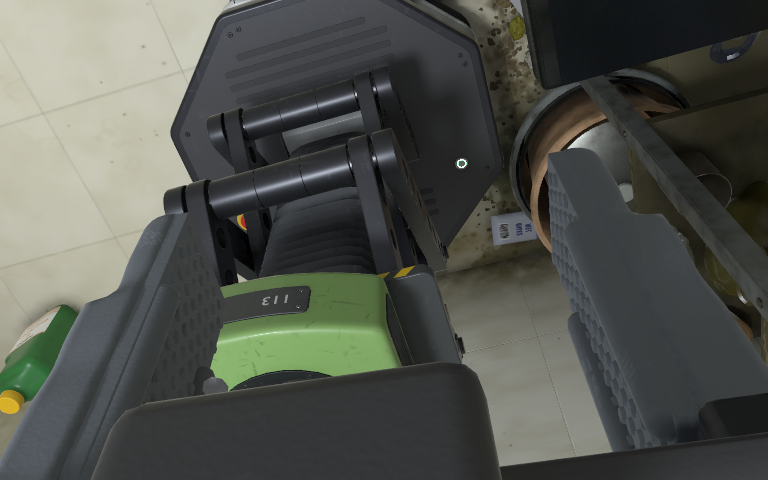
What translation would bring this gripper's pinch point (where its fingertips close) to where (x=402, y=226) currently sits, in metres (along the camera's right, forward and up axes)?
(0.025, 0.710, 0.016)

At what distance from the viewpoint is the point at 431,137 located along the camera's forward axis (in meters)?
1.134

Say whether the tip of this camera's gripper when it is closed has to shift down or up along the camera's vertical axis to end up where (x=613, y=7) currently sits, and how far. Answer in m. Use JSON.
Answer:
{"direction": "up", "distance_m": 0.176}

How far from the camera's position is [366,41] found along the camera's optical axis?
3.450 feet

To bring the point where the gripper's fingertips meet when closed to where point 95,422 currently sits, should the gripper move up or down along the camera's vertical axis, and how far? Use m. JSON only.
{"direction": "down", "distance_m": 0.029}

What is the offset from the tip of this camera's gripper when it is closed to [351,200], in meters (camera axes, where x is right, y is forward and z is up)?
(-0.039, 0.704, 0.048)

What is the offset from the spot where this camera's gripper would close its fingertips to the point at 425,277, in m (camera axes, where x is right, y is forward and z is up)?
(0.039, 0.450, -0.035)

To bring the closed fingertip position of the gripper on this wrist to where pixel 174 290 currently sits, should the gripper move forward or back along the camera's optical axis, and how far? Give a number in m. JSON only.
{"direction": "back", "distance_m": 0.027}

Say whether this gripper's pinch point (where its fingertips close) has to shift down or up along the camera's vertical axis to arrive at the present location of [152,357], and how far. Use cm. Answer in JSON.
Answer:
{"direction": "down", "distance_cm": 2.1}

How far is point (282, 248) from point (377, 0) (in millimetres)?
437

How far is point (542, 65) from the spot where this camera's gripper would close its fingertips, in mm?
430

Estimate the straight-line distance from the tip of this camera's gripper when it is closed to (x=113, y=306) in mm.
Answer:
59

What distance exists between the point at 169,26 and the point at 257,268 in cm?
62.4

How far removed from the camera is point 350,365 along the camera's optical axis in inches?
21.48

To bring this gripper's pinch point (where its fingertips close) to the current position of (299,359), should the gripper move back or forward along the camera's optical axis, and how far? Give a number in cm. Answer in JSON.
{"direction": "forward", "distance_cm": 38.3}

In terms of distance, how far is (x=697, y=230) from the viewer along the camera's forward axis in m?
0.750

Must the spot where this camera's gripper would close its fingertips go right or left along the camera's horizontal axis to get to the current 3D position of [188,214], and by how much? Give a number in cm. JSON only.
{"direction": "left", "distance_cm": 4.2}

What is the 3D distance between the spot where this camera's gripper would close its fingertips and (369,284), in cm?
42.2

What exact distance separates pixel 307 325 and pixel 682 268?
439 mm

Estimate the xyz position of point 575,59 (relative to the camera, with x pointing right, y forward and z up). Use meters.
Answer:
(0.152, 0.543, 0.143)
